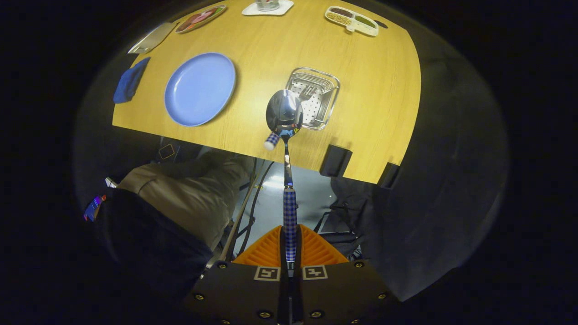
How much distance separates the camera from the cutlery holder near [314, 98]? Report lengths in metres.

Its depth is about 0.278 metres.

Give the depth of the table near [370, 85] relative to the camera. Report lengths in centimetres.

26.1 centimetres or so.

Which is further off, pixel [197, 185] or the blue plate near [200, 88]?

That would be pixel [197, 185].

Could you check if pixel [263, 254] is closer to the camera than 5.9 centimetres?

no

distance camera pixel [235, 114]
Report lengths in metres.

Pixel [235, 114] sits about 0.295 metres away.

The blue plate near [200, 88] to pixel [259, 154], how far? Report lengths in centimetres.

Straight line: 23.9 centimetres.

